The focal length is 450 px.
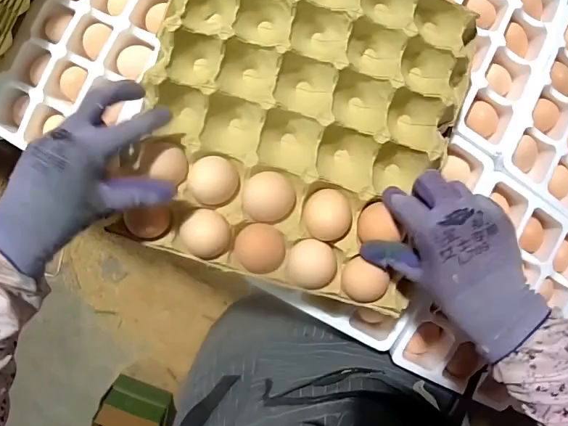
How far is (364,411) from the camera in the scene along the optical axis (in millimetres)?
357

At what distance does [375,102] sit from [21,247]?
30.8 cm

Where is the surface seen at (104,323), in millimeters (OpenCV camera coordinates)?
(-603, 367, 1376)

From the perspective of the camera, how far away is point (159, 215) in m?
0.372

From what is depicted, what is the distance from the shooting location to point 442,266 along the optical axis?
28.9 cm

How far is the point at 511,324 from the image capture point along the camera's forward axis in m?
0.277

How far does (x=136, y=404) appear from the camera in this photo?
1308 millimetres

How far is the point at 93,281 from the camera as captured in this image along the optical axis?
4.449 ft

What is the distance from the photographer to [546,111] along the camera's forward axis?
470 millimetres

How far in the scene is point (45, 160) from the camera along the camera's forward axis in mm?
278

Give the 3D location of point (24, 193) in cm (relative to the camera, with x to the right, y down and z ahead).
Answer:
(-18.1, -1.6, 27.4)

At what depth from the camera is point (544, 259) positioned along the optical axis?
1.487 ft

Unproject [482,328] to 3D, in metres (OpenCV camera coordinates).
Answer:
(0.139, 0.078, 0.280)
